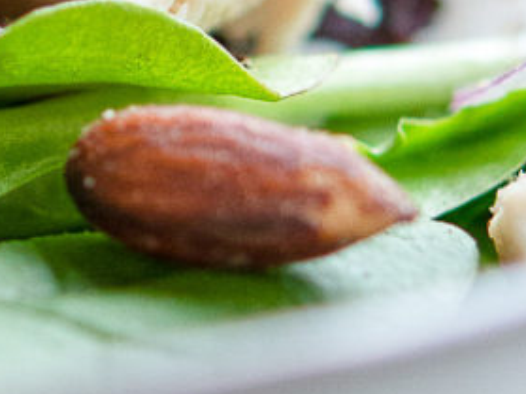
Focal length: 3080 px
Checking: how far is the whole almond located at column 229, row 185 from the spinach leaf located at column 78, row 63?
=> 0.8 inches
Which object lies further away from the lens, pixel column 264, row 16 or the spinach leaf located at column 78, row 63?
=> pixel column 264, row 16
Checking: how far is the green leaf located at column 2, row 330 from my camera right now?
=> 7.2 inches
